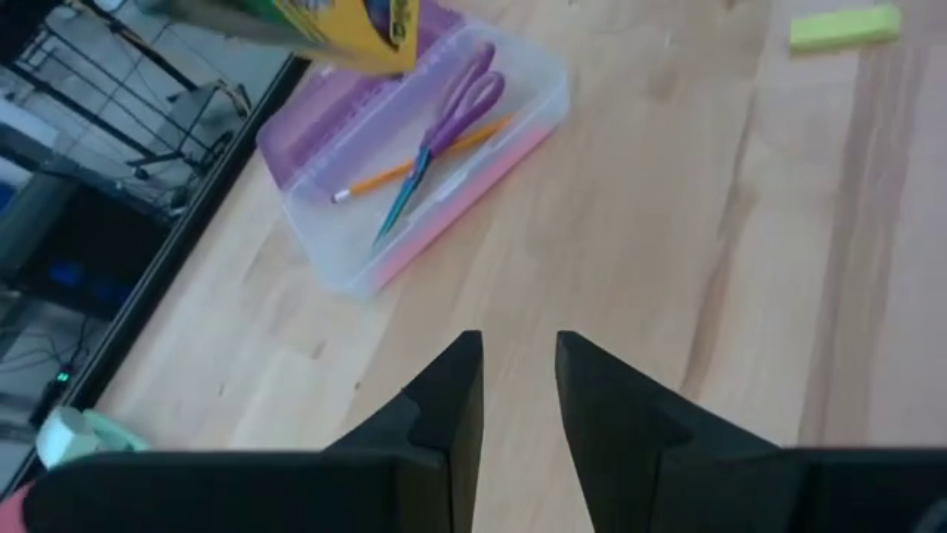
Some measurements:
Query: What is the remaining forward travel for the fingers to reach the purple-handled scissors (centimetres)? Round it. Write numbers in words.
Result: Twenty-eight centimetres
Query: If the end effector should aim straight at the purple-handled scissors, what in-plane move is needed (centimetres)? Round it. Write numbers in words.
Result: Left one centimetre, then up six centimetres
